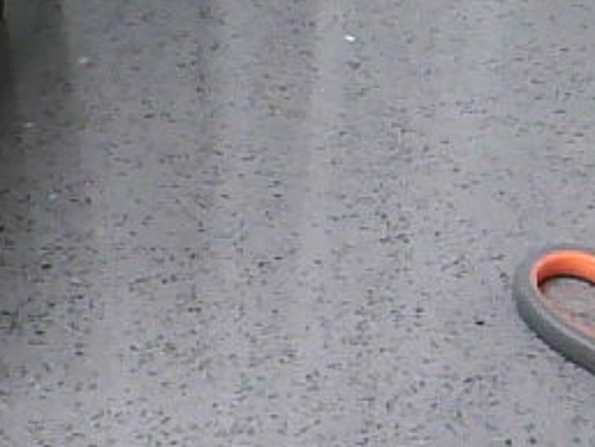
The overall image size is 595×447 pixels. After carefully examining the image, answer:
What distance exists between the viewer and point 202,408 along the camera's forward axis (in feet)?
1.128

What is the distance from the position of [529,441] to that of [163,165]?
175 mm

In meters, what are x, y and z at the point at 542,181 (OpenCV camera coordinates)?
(0.094, -0.016, 0.436)

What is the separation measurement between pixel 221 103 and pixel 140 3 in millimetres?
90

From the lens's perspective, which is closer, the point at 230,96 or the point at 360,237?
the point at 360,237

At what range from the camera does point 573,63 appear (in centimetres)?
50.3

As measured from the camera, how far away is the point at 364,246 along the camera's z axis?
40.3 centimetres

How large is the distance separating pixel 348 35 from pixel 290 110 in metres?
0.065

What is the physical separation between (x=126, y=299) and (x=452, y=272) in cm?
11.3

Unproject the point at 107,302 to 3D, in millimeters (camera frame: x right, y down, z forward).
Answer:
(-63, 26, 376)

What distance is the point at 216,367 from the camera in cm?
35.6

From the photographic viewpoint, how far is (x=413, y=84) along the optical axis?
48.5cm

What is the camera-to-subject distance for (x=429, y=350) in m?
0.367

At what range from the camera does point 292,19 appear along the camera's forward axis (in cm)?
52.3

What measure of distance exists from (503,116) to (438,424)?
16.9 centimetres

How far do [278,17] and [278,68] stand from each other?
4.3 cm

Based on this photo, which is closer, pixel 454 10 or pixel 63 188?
pixel 63 188

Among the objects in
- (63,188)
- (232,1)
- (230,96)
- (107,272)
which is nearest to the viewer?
(107,272)

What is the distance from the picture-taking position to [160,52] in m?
0.494

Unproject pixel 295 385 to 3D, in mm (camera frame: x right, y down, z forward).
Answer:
(-1, 50, 352)

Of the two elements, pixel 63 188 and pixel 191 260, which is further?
pixel 63 188

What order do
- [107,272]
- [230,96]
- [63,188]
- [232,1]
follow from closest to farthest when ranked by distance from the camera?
1. [107,272]
2. [63,188]
3. [230,96]
4. [232,1]

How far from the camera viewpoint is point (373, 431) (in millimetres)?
340
